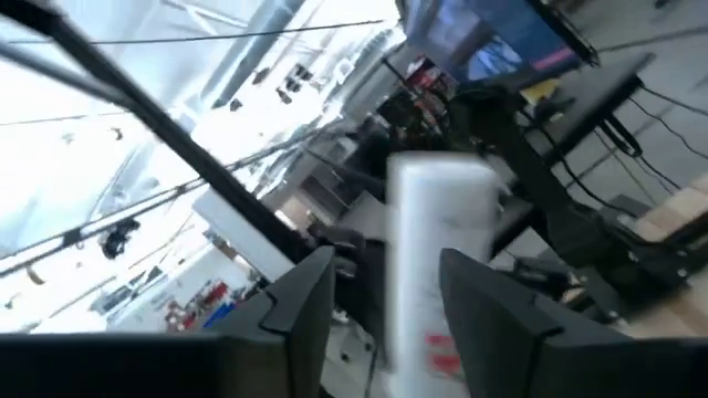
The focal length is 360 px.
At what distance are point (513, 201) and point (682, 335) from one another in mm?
537

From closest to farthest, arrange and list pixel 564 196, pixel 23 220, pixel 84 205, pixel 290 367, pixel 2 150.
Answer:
pixel 290 367
pixel 564 196
pixel 2 150
pixel 23 220
pixel 84 205

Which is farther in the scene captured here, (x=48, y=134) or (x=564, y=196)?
(x=48, y=134)

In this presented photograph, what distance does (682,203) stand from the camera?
61.6cm

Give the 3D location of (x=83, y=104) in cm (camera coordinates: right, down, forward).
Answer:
(-220.0, -78.2, 288.2)

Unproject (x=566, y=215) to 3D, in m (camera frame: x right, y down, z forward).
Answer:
(0.317, 0.022, 0.530)

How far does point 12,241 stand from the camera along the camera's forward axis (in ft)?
10.034

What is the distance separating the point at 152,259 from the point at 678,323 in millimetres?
4613

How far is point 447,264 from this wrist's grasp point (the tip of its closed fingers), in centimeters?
1.9

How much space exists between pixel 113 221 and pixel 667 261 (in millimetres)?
3301

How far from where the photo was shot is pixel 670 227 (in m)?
0.597

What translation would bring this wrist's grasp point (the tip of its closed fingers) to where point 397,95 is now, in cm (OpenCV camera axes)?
(52.0, -129.2, 423.0)

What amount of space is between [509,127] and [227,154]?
13.399 feet

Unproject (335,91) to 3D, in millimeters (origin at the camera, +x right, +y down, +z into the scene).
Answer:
(-222, -1333, 4358)

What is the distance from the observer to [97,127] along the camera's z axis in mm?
3150

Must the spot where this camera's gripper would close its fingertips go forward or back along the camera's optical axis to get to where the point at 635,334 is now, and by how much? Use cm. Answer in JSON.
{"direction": "forward", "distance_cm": 40.7}

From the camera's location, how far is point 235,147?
424.9cm

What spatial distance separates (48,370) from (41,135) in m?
3.644

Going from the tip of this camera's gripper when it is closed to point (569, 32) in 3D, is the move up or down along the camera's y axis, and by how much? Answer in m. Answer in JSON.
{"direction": "up", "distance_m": 0.341}

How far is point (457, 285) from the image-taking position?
0.295ft

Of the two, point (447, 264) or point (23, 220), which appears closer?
point (447, 264)

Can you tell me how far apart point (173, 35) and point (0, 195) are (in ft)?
6.008

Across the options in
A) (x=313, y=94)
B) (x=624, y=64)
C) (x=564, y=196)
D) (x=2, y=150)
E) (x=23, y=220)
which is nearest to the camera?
(x=564, y=196)

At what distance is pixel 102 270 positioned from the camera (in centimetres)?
394.1

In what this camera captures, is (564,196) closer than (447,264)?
No

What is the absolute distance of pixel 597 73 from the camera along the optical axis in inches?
37.48

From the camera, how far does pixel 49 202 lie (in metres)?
3.138
